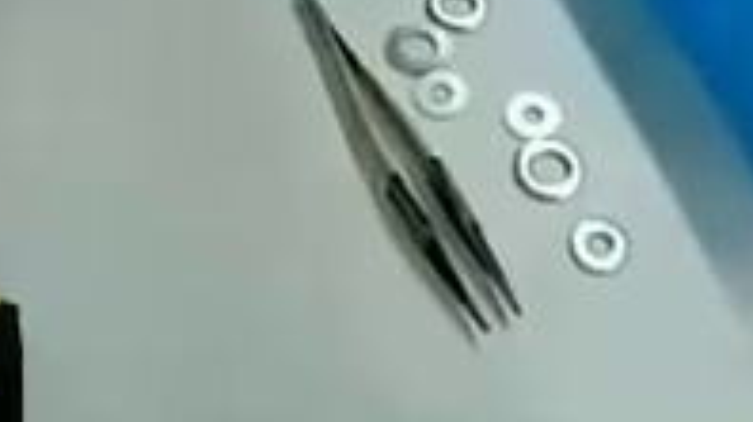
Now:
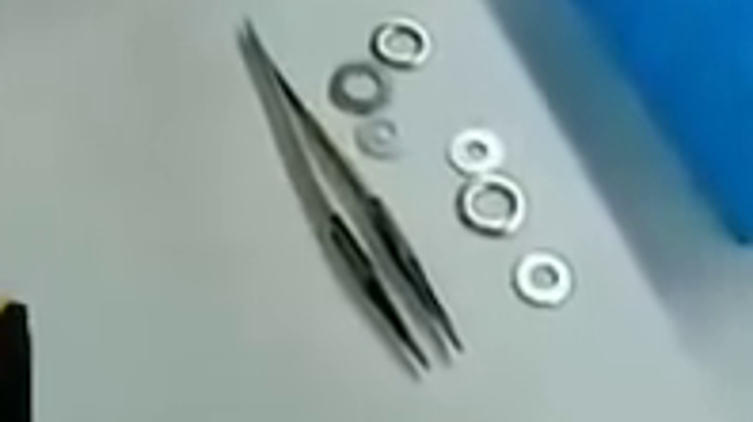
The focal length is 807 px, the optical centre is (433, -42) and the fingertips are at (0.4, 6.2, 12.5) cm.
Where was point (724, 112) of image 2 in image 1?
out of view
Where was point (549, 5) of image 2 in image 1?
out of view
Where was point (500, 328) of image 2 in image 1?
[555, 294]
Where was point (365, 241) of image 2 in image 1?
[424, 202]
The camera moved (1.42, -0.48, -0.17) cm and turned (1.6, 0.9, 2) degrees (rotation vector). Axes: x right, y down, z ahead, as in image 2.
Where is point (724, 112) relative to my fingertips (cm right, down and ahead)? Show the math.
Same point in image 1: out of view, so can't triangulate
Estimated depth ≈ 20.4 cm
Right of the camera ≈ 7.8 cm
Down from the camera ≈ 4.1 cm
Offset = (right, down, depth) − fingertips = (7.8, 4.1, 20.4) − (0.4, 6.2, 12.5) = (7.4, -2.1, 7.9) cm
Is that point where the fingertips would close? no
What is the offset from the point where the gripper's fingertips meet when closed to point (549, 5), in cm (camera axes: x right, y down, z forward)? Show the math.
Same point in image 1: out of view, so can't triangulate
Estimated depth ≈ 27.5 cm
Right of the camera = (x − centre x) × depth / focal length = (549 − 433) × 27.5 / 807 = 4.0 cm
Down from the camera = (y − centre y) × depth / focal length = (5 − (-42)) × 27.5 / 807 = 1.6 cm
Offset = (right, down, depth) − fingertips = (4.0, 1.6, 27.5) − (0.4, 6.2, 12.5) = (3.6, -4.6, 15.0) cm
Is that point where the fingertips would close? no
